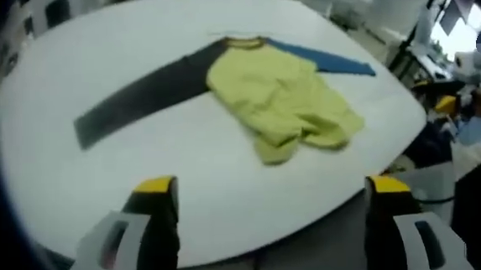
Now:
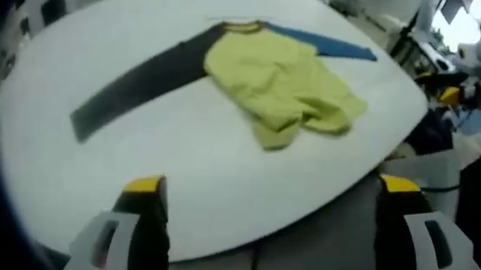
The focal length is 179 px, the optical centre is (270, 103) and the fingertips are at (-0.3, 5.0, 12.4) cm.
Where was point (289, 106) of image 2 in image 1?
[289, 122]
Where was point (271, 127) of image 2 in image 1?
[272, 142]
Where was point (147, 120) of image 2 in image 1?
[150, 132]
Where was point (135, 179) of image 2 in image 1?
[145, 180]
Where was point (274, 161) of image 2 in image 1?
[273, 175]
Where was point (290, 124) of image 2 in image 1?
[289, 140]
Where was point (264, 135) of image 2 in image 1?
[264, 151]
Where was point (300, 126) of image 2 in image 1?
[300, 142]
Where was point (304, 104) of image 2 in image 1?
[303, 120]
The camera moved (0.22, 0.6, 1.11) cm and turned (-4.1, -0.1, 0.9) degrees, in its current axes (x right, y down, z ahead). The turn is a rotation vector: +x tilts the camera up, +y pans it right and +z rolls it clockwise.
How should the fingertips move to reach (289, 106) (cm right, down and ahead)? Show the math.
In image 1: (289, 122)
Lens distortion: small
Corrected for the turn = (289, 122) rotated by (4.1, 0.1, -0.9) degrees = (289, 109)
Disparity in y = 109 - 106 = 3 px, too small to triangulate
Estimated depth: about 32.1 cm
Right of the camera = (x - centre x) * depth / focal length = (289 - 270) * 32.1 / 179 = 3.4 cm
Down from the camera = (y - centre y) * depth / focal length = (106 - 103) * 32.1 / 179 = 0.5 cm
From the fingertips = (right, down, depth) - fingertips = (3.4, 0.5, 32.1) - (-0.3, 5.0, 12.4) = (3.7, -4.5, 19.7) cm
Between the fingers? no
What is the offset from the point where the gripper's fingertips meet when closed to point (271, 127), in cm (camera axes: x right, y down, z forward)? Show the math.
In image 1: (272, 142)
Lens distortion: small
Corrected for the turn = (272, 142) rotated by (4.1, 0.1, -0.9) degrees = (273, 129)
Disparity in x = 273 - 271 = 2 px, too small to triangulate
Estimated depth: about 27.4 cm
Right of the camera = (x - centre x) * depth / focal length = (271 - 270) * 27.4 / 179 = 0.2 cm
Down from the camera = (y - centre y) * depth / focal length = (127 - 103) * 27.4 / 179 = 3.7 cm
From the fingertips = (right, down, depth) - fingertips = (0.2, 3.7, 27.4) - (-0.3, 5.0, 12.4) = (0.5, -1.3, 15.0) cm
Between the fingers? no
